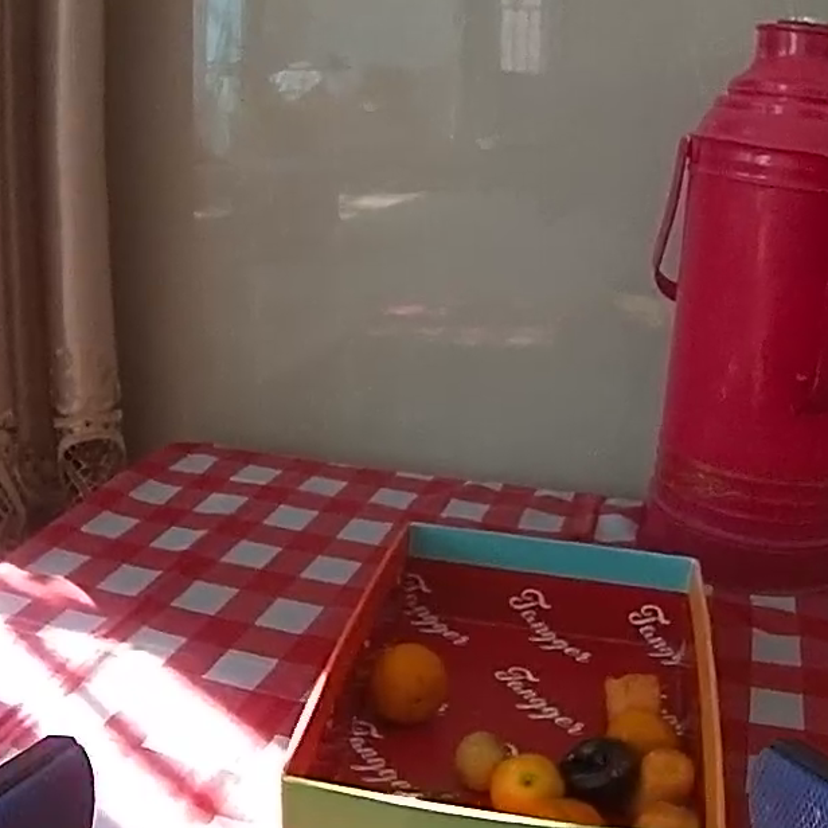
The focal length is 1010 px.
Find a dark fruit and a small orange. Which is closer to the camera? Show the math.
Dark fruit: at (601, 773), depth ~ 40.2 cm
Small orange: at (407, 688), depth ~ 46.2 cm
Compare the depths: 40.2 < 46.2
Closer to the camera: dark fruit
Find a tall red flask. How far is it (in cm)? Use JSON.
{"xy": [788, 184], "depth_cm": 52.8}
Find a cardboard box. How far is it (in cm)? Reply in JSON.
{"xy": [527, 621], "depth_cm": 56.5}
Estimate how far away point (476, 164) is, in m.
0.726
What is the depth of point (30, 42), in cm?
69.1
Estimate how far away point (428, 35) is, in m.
0.700
